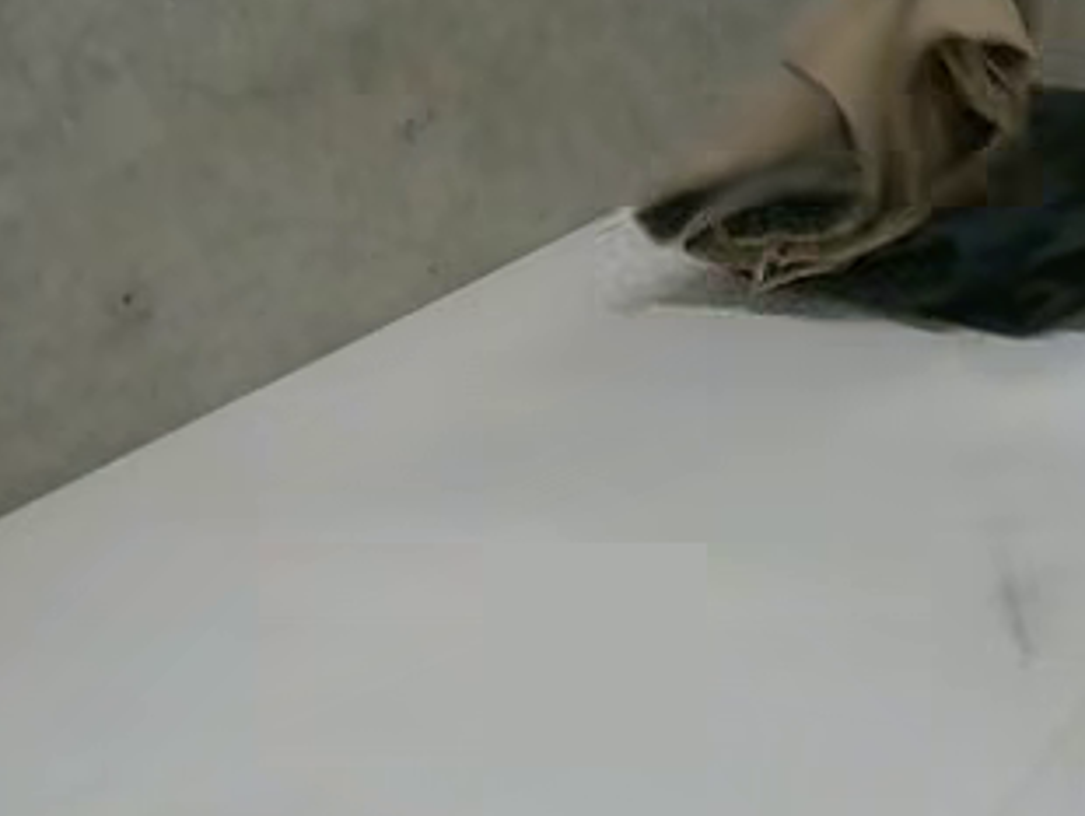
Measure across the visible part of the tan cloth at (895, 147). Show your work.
True span ≈ 10.6 cm
Edge pixels: (784, 58), (961, 201)
Span in pixels = √((961 − 784)² + (201 − 58)²) = 228 px
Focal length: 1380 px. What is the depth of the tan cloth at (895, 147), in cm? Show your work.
Depth = focal length × true span ÷ span in pixels = 1380 × 10.6 ÷ 228 = 64.2 cm
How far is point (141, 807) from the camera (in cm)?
41.5
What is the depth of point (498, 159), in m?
0.899
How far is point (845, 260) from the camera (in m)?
0.669
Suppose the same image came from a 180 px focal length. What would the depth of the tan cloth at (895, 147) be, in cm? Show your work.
Depth = focal length × true span ÷ span in pixels = 180 × 10.6 ÷ 228 = 8.4 cm
